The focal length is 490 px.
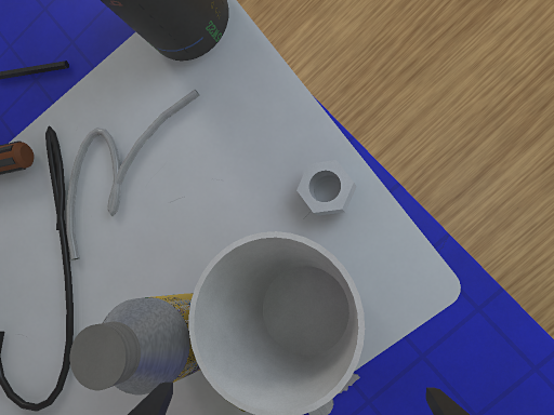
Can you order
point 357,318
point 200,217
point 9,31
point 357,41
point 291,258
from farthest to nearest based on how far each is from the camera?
point 357,41 → point 9,31 → point 200,217 → point 291,258 → point 357,318

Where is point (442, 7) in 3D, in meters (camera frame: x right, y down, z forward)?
(0.406, -0.494, 1.197)

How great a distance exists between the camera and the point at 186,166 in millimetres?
355

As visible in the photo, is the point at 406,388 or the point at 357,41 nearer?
the point at 406,388

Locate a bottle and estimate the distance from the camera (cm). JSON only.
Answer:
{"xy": [136, 346], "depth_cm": 23.3}

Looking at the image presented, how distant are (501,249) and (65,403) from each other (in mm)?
989

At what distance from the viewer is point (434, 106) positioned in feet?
3.841

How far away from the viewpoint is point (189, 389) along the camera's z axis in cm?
33.3

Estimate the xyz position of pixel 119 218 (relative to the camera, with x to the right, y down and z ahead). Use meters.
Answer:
(-0.118, 0.009, 0.365)

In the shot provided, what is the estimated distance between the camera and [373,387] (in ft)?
0.994

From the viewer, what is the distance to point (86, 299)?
363 mm

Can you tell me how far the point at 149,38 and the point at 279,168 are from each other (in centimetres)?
12.5

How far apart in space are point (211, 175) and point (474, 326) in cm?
19.9

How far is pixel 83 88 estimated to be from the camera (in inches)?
15.28

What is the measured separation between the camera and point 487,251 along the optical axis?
43.28 inches

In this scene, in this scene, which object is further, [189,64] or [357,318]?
[189,64]

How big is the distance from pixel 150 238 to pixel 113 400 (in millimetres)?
118

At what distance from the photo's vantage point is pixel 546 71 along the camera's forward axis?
1.115 metres

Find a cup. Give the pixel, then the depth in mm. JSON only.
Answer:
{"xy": [276, 324], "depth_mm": 319}
